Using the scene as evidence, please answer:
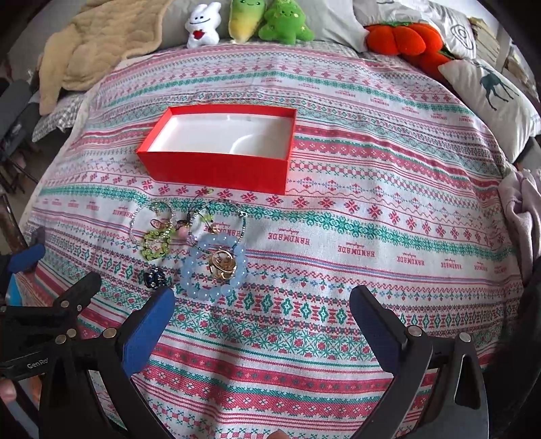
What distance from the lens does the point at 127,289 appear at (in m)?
0.188

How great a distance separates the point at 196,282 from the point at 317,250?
125 mm

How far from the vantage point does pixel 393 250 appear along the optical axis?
0.654ft

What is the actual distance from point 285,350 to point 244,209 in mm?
146

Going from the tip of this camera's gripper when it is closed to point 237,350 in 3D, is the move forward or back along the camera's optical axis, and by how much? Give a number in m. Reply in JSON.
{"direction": "forward", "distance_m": 0.025}

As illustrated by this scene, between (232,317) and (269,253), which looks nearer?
(232,317)

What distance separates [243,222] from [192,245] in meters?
0.061

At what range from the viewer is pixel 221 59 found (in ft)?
1.175

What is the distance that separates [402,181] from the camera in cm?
23.7

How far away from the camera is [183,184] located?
25.1 cm

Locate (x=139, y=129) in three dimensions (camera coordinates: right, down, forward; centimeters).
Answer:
(-22.5, -17.7, 29.2)

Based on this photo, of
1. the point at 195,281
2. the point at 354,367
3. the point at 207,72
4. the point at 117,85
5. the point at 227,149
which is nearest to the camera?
the point at 354,367

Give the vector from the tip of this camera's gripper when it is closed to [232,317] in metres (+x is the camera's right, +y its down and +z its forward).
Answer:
(-0.030, 0.046, 0.049)

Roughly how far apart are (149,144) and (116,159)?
96mm

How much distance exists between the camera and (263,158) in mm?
190

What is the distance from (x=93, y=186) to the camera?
237 millimetres

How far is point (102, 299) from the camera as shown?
0.175 meters

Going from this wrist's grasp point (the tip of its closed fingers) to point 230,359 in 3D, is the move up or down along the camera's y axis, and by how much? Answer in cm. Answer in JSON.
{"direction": "down", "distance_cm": 7.8}

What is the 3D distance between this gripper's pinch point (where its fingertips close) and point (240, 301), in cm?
7.3

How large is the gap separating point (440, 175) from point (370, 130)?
14.0cm

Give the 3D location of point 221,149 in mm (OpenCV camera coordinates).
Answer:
(-50, -91, 227)

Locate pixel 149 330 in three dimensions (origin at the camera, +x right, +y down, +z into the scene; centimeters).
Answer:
(-5.1, 4.5, 7.4)

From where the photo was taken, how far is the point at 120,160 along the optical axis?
0.257 metres

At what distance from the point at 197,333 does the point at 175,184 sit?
184 mm

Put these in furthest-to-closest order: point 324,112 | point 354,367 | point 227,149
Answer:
point 324,112, point 227,149, point 354,367

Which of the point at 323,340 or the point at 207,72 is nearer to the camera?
the point at 323,340

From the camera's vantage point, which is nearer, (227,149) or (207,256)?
(207,256)
